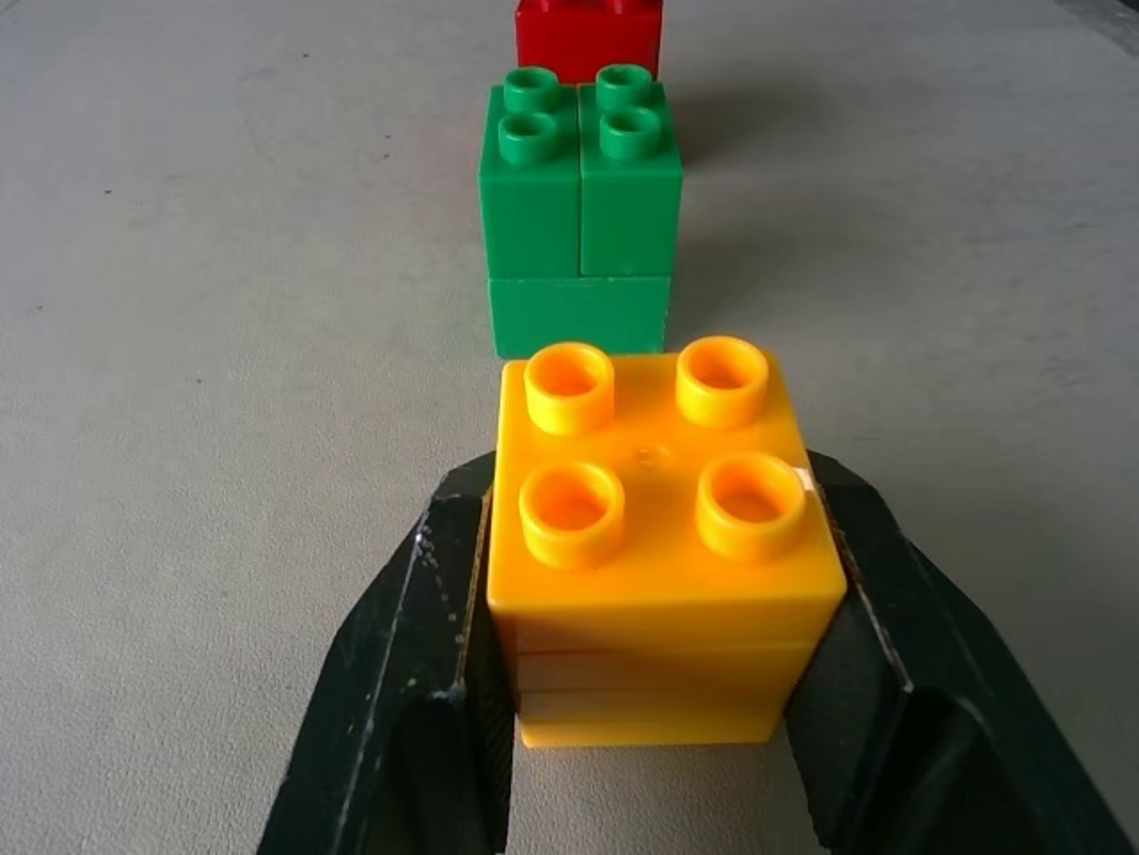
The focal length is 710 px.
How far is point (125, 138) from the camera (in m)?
0.198
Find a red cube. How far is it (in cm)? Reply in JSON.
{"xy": [566, 36], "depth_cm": 15.4}
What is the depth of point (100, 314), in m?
0.148
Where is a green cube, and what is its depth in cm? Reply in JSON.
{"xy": [630, 155], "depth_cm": 11.0}
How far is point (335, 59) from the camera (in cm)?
22.4
